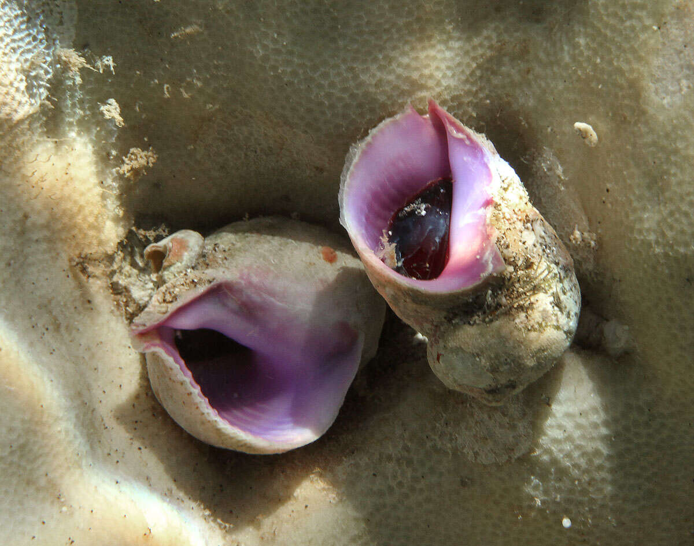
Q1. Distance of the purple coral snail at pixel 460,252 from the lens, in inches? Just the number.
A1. 2.0

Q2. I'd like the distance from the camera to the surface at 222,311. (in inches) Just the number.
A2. 2.3

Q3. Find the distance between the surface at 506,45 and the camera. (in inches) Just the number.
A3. 2.3

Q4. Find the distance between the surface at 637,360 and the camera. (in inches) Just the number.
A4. 2.3

